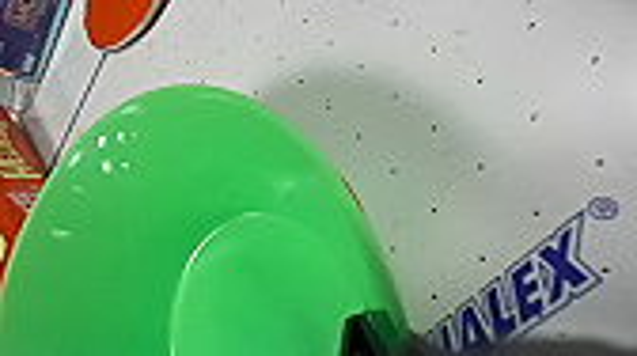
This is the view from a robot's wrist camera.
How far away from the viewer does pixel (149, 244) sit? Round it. 18 centimetres from the camera.
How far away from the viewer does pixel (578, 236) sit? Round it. 11 centimetres from the camera.
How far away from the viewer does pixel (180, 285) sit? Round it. 19 centimetres from the camera.
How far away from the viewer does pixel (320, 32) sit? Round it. 18 centimetres from the camera.
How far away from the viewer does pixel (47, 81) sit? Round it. 42 centimetres from the camera.
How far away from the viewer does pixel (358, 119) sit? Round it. 17 centimetres from the camera.
